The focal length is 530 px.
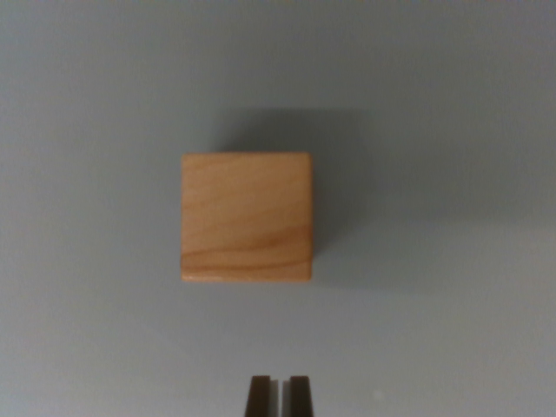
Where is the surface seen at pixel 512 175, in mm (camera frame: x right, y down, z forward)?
(93, -16, 215)

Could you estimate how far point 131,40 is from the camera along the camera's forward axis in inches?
8.61

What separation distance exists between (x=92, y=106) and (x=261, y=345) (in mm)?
121

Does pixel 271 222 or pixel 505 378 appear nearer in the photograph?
pixel 271 222

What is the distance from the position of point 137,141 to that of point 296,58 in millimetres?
73

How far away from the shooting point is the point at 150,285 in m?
0.221

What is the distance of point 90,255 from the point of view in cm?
22.1

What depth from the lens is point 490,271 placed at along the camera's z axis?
216mm

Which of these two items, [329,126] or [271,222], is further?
[329,126]

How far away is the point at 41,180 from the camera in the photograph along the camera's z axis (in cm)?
22.1

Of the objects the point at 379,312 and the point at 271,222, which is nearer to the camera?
the point at 271,222

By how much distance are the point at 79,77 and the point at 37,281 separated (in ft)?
0.282

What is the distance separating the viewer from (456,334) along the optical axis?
0.712 ft

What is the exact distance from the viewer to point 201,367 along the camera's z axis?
22.1 cm

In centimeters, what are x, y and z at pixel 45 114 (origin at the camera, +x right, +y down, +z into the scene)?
(-9.7, -4.1, 22.1)

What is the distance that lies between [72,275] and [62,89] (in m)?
0.077

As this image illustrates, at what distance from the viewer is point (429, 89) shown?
0.215m

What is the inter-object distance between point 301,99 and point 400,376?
120 mm

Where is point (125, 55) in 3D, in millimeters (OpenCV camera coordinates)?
(-64, -65, 219)

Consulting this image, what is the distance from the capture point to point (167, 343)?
0.221m

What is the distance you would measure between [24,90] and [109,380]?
12.5cm
